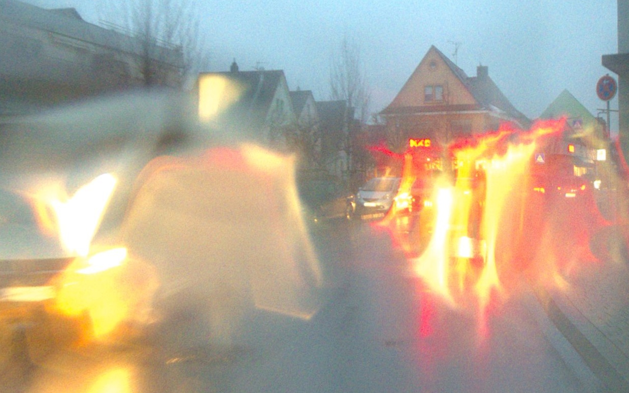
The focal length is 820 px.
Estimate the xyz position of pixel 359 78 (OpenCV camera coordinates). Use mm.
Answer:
(1790, -4439, 32312)

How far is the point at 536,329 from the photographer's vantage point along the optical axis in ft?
27.1

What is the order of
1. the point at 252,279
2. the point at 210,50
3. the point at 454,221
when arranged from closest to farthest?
the point at 252,279 → the point at 454,221 → the point at 210,50

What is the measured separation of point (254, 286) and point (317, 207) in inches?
611

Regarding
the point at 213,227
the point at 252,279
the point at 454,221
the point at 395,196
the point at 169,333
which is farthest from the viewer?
the point at 395,196

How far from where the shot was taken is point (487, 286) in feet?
56.5

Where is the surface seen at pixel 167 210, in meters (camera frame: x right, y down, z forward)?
(-1.62, 0.15, 9.22)

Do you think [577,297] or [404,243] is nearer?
[577,297]

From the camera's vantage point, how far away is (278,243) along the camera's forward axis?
26.9 m

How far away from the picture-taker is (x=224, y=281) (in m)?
11.0

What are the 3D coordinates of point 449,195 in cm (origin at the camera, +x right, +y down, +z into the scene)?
(290, -3, 1751)

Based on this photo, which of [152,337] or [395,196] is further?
[395,196]

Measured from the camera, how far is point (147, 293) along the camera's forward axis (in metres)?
8.72

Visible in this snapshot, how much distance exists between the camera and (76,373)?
782 cm

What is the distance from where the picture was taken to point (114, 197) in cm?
845

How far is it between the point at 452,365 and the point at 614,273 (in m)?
6.56

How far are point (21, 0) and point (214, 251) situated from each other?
3701 centimetres

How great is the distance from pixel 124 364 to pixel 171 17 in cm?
1251

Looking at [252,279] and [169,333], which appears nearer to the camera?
[169,333]

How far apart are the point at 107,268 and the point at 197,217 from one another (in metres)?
1.68

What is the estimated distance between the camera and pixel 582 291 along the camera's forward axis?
10.6 m

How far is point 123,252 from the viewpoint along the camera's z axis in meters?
8.57

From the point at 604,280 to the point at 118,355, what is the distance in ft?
23.9
